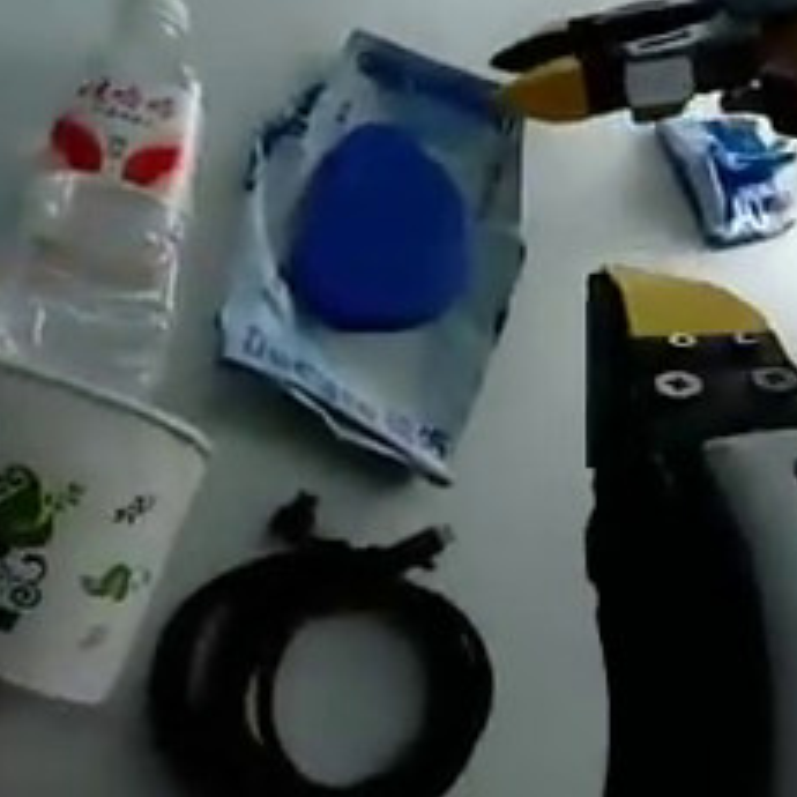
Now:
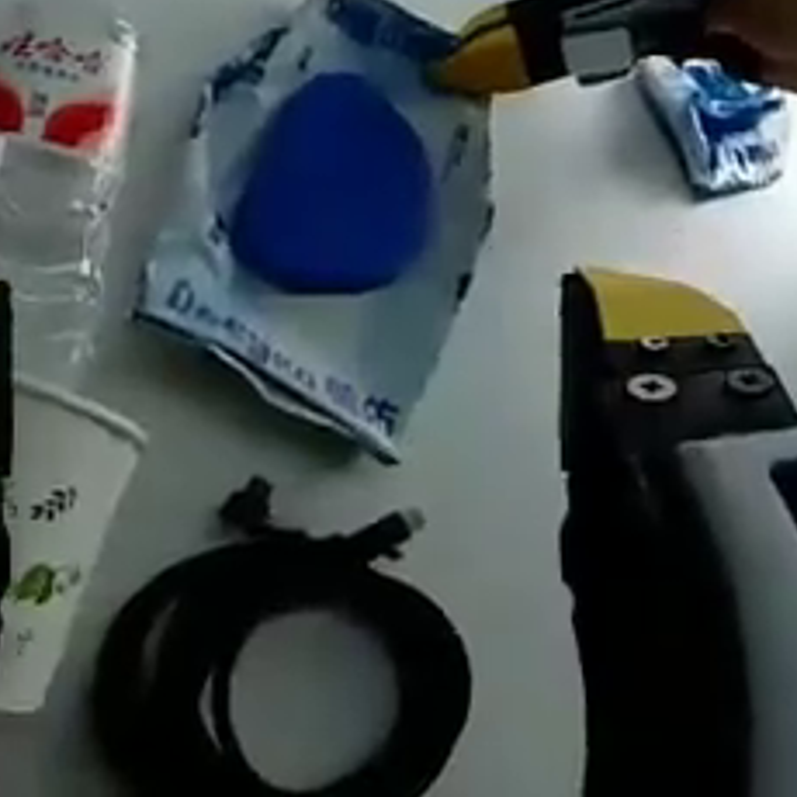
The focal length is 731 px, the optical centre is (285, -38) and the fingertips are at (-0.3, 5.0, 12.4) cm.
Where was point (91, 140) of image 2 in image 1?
[164, 180]
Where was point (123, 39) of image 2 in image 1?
[189, 86]
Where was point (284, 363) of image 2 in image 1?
[350, 399]
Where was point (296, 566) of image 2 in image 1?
[337, 574]
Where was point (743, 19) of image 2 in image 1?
[796, 58]
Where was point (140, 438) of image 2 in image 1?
[206, 448]
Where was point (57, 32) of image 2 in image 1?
[131, 80]
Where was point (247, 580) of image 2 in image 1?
[292, 586]
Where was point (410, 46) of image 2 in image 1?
[445, 94]
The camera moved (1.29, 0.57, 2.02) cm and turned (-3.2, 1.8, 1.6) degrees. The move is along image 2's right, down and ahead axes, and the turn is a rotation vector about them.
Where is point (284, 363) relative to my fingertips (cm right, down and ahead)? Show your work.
Same point in image 1: (350, 399)
Lens distortion: too large to triangulate
Depth by eye ≈ 20.8 cm
Right of the camera ≈ 0.0 cm
Down from the camera ≈ 12.8 cm
From the fingertips = (right, down, depth) − fingertips = (0.0, 12.8, 20.8) − (-0.3, 5.0, 12.4) = (0.3, 7.8, 8.4) cm
Would closing now pinch that exact spot? no
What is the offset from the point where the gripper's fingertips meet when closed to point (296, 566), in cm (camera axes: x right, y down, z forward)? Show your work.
Same point in image 1: (337, 574)
Lens distortion: too large to triangulate
Depth by eye ≈ 15.7 cm
Right of the camera ≈ 0.3 cm
Down from the camera ≈ 17.4 cm
From the fingertips = (right, down, depth) − fingertips = (0.3, 17.4, 15.7) − (-0.3, 5.0, 12.4) = (0.6, 12.4, 3.3) cm
Would closing now pinch that exact spot? no
